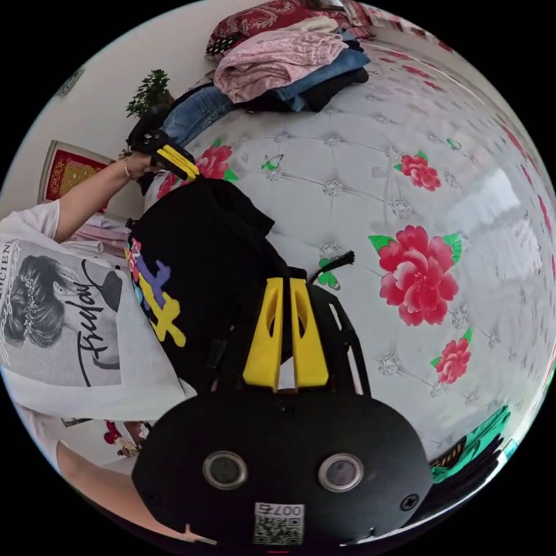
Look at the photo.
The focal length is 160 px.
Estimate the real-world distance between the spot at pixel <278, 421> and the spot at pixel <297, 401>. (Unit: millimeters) 9
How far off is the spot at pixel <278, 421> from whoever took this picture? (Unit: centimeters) 4.1
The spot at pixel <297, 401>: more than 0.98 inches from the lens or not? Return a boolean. True
